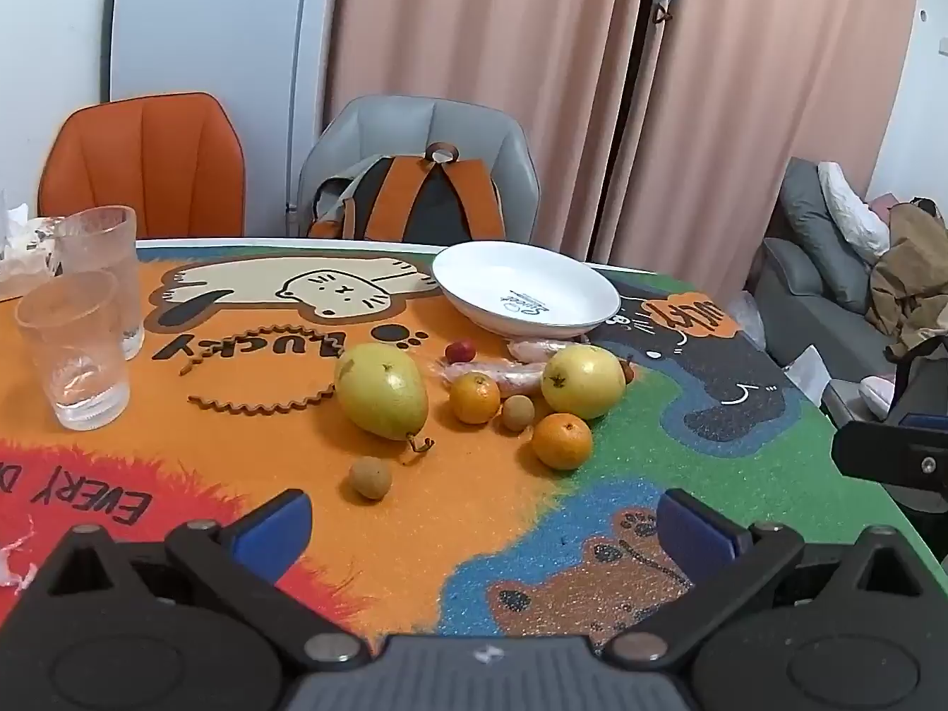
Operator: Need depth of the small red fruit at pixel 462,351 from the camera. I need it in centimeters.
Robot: 46.1cm
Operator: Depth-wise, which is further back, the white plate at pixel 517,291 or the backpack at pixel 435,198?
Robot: the backpack
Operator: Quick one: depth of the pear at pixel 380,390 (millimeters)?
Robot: 346mm
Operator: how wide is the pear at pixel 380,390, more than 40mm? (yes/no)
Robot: yes
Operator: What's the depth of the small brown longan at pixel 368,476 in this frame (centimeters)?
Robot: 32.1cm
